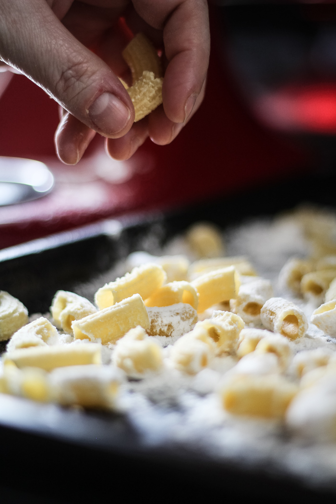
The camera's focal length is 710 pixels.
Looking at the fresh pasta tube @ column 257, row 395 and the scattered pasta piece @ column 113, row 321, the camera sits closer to the fresh pasta tube.
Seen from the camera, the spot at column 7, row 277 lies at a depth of 35.4 cm.
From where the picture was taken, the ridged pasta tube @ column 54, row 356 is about 27.1 cm away.
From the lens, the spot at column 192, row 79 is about 33.2 cm away.
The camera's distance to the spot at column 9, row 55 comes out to 29.8 cm.
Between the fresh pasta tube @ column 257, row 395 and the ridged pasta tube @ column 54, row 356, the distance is 8.0 cm.
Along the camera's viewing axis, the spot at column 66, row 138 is 36.0 cm out.
